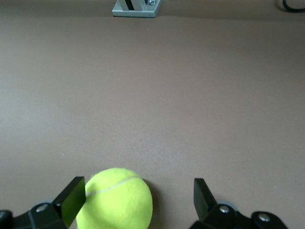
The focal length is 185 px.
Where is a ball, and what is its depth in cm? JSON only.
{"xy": [115, 198], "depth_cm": 13.8}
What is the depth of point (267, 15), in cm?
24.8
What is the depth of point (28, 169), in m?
0.234
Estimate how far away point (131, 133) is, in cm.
22.0
